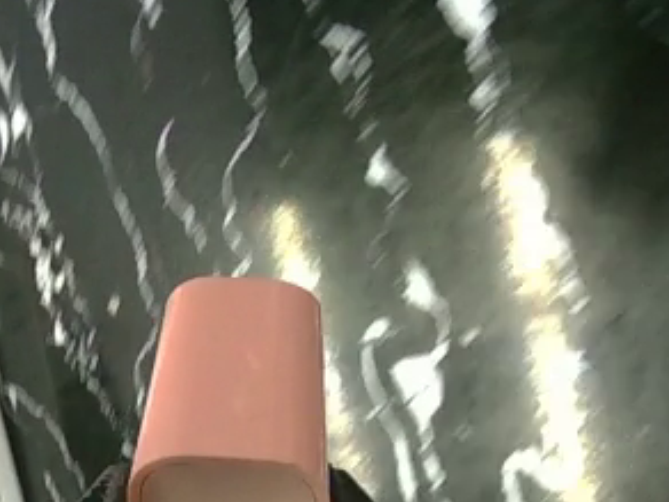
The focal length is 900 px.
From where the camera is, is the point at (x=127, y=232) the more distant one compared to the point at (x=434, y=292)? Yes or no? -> yes
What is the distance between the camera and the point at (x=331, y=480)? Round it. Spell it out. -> thirteen centimetres
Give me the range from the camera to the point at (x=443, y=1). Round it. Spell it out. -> twenty-three centimetres
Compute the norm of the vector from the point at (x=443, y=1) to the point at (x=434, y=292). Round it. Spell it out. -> seven centimetres
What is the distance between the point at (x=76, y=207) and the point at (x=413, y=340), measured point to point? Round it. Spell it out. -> fourteen centimetres
